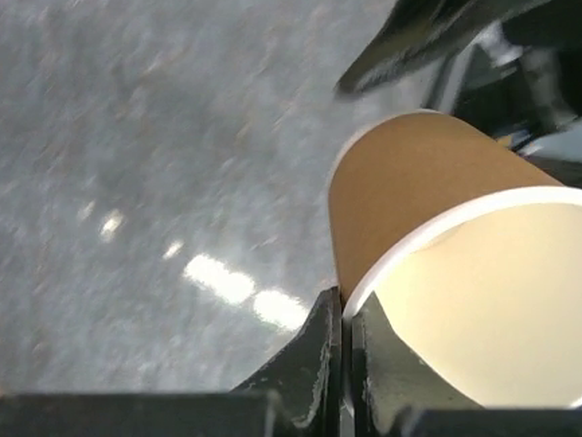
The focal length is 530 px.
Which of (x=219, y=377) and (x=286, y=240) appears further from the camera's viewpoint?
(x=286, y=240)

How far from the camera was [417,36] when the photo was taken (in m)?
0.177

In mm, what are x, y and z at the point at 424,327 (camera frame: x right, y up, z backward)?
(45, -37, -176)

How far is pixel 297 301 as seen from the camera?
0.463 metres

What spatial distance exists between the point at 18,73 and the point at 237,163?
0.164m

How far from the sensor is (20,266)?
360 mm

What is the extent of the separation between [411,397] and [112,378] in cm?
34.6

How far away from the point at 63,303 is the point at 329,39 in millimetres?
337

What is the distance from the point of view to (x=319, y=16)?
1.704 feet

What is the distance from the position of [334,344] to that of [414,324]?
3.26 inches

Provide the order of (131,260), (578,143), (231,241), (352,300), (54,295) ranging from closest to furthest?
(352,300) < (578,143) < (54,295) < (131,260) < (231,241)

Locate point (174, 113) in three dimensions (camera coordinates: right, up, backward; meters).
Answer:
(-0.090, 0.082, -0.429)

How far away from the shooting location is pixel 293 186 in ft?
1.564

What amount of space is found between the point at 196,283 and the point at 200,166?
0.093 m

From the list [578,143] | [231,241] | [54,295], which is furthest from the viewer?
[231,241]

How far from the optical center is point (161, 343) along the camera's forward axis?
39.8 cm

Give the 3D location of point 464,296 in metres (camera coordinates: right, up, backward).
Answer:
(0.060, -0.027, -0.178)

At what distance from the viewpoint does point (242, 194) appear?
1.476ft

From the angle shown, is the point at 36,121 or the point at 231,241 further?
the point at 231,241

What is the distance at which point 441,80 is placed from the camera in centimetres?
59.7

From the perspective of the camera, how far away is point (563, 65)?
0.216 metres

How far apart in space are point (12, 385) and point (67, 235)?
10.0 centimetres

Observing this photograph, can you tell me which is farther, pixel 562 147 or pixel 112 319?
pixel 112 319
